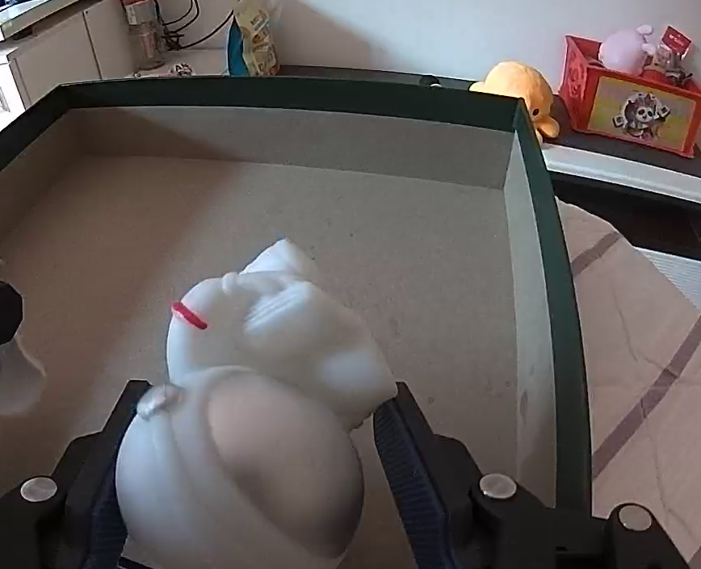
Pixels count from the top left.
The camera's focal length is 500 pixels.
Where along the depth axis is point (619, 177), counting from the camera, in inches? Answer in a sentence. The distance between the lens and point (619, 177) is 33.7 in.
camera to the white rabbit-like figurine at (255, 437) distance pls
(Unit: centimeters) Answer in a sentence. Looking through the camera, the white rabbit-like figurine at (255, 437) is about 7.8 cm away.
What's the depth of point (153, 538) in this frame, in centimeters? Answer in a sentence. From where the picture was taken, point (153, 538) is about 7.0 cm away.
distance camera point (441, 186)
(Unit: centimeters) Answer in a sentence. Looking through the camera, point (441, 186) is about 26.3 cm away.
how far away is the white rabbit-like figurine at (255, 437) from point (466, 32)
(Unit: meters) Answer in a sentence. Measured point to point, point (466, 32) and the white rabbit-like figurine at (255, 437) are 1.201 m apart.
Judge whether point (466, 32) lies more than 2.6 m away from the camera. Nope.
